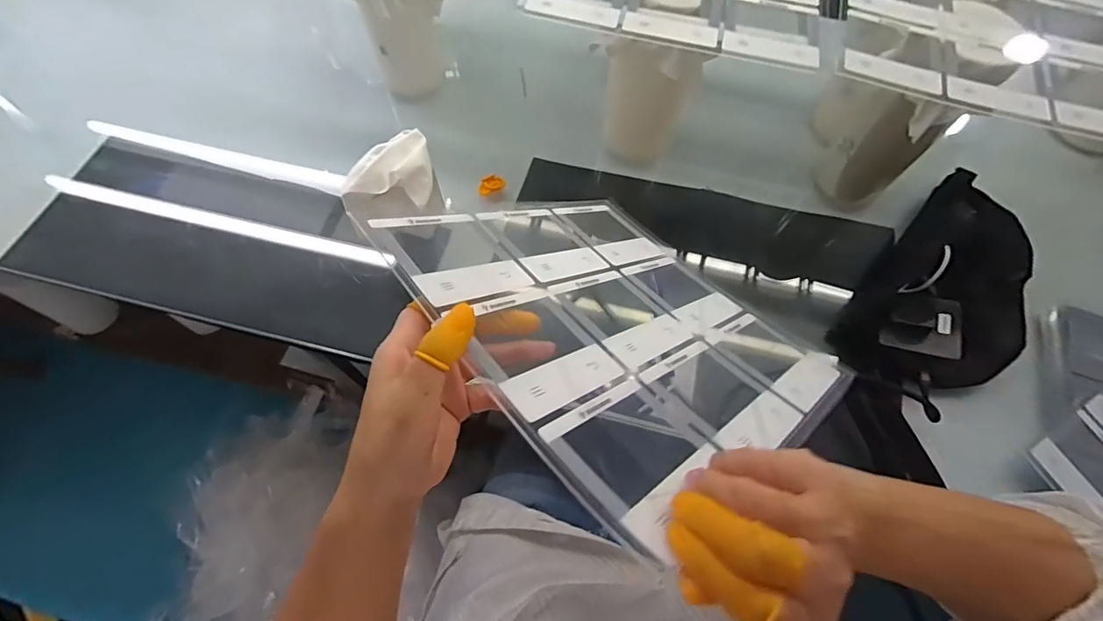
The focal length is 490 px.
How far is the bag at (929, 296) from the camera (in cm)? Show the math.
Opposite edges: (1015, 214), (873, 382)
Actual span: about 25.1 cm
Span in pixels = sqrt((1015 - 873)^2 + (382 - 214)^2) = 220 px
Distance from the camera = focal length * actual span / span in pixels = 490 * 25.1 / 220 = 55.9 cm
